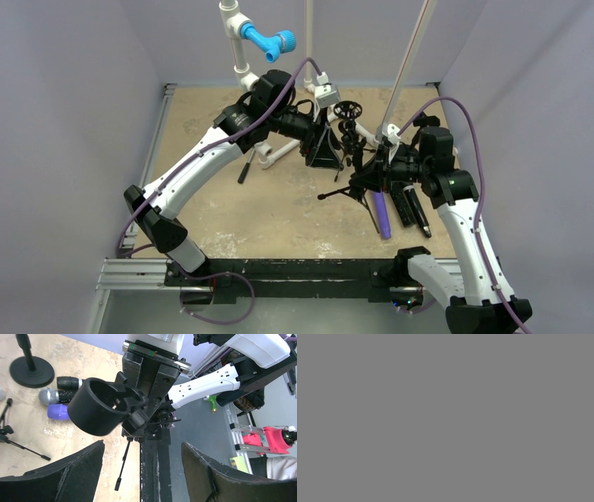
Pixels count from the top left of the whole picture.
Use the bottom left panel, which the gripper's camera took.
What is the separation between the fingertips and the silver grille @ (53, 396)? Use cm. Close to 39.4 cm.
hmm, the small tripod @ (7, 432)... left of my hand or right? Confirmed: left.
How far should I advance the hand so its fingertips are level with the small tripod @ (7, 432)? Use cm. Around 12.3 cm forward.
